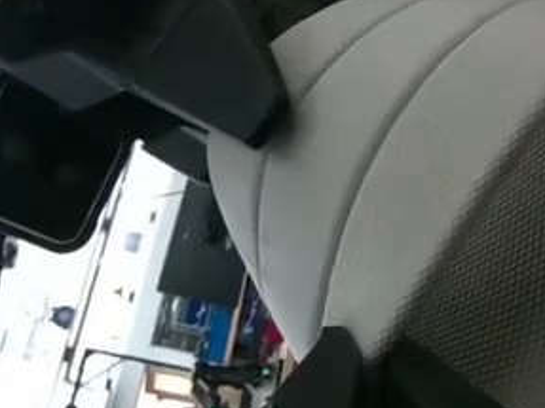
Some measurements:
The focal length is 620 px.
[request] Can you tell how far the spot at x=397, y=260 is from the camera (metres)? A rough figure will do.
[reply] 0.10
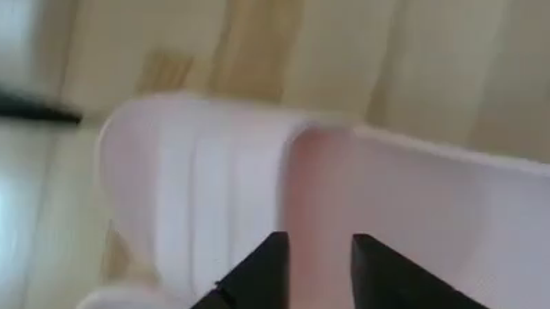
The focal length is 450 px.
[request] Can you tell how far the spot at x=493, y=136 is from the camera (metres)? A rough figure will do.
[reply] 0.19
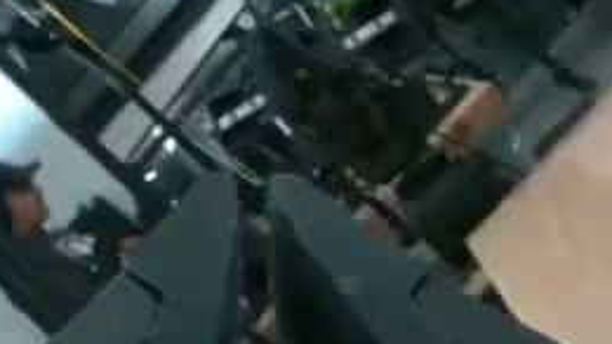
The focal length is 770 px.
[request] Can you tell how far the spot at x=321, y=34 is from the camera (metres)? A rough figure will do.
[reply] 0.63
